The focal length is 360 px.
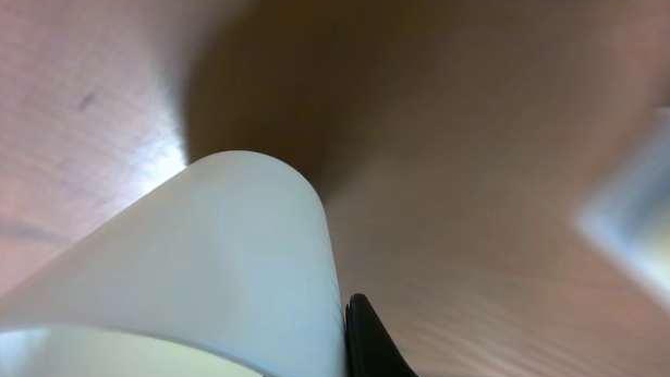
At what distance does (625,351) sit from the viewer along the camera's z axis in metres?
0.244

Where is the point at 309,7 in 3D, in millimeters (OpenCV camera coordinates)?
(-9, -65, 125)

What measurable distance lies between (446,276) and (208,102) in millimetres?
145

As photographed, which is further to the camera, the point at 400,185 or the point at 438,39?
the point at 400,185

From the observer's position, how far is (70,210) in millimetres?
144

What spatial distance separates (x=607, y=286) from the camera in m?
0.212

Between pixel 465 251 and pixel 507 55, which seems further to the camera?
pixel 465 251

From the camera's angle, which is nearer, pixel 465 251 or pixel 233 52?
pixel 233 52

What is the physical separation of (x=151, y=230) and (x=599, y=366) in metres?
0.308

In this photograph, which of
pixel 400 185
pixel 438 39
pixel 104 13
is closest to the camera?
pixel 104 13

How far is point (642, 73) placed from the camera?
157mm

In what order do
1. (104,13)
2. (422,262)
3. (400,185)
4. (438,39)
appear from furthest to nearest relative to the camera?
(422,262)
(400,185)
(438,39)
(104,13)

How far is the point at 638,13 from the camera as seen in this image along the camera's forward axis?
0.145 m

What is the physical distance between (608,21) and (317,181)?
0.137 meters

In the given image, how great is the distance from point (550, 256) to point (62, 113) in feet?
0.783

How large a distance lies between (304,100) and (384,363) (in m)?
0.104

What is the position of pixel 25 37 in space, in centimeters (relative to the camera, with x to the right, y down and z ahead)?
(-10.4, -5.1, 11.6)

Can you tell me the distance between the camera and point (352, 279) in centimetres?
18.1

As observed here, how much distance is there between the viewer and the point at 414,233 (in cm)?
17.5

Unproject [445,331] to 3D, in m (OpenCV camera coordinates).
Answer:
(0.065, 0.085, 0.209)

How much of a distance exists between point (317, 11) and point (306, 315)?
4.18 inches

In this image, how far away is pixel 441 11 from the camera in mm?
133

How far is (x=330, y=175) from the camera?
155mm
